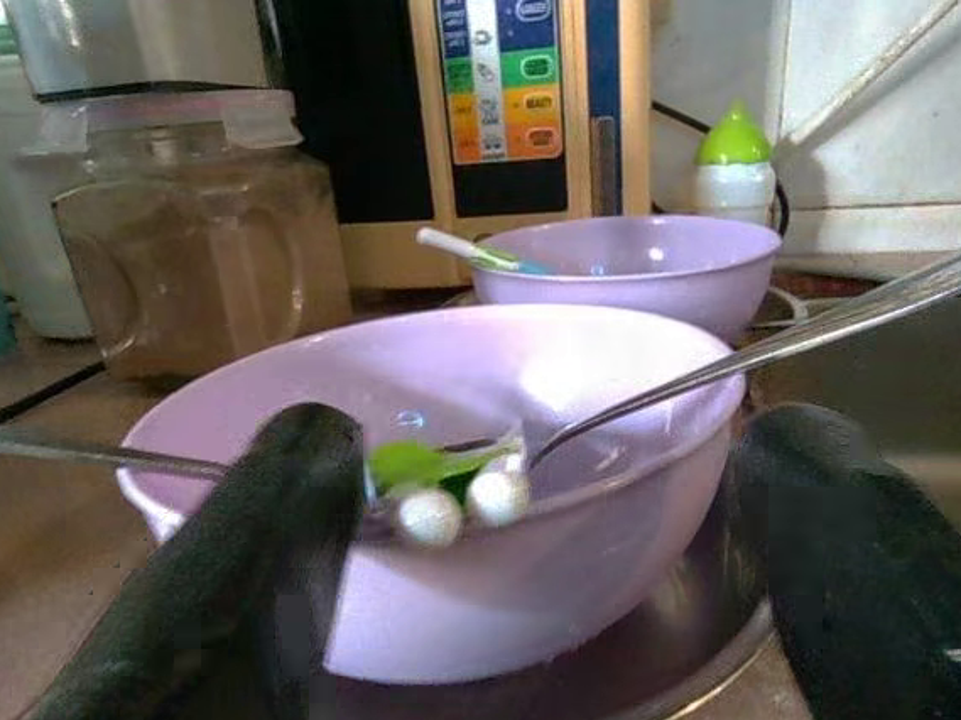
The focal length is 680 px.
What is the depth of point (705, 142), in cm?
44.4
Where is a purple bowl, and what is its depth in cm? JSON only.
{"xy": [698, 271], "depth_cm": 26.0}
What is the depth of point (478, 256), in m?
0.282
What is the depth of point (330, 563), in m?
0.085
